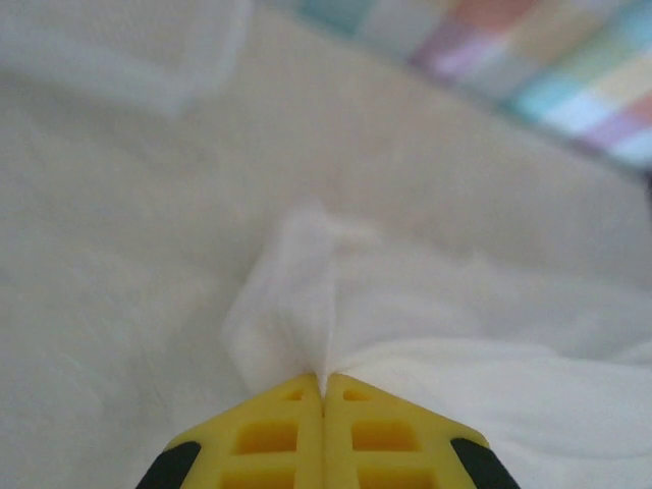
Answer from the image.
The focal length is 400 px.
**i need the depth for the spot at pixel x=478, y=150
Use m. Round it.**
0.58

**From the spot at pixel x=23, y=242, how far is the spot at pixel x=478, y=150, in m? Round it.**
0.56

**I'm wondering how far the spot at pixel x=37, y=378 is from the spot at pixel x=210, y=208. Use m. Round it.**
0.20

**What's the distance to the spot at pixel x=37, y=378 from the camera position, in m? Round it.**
0.30

